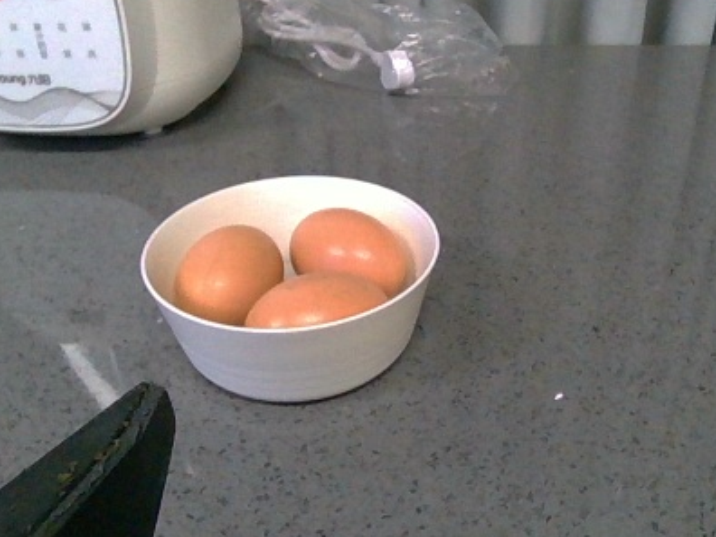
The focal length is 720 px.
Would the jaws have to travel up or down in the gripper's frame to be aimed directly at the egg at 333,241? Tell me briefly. It's down.
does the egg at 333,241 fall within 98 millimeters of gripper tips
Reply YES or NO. NO
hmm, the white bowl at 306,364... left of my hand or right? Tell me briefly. The white bowl? left.
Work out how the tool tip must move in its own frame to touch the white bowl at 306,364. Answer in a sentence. It's 39 millimeters to the left, 94 millimeters down and 122 millimeters forward in the gripper's frame.
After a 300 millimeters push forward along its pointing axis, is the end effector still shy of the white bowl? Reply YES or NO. NO
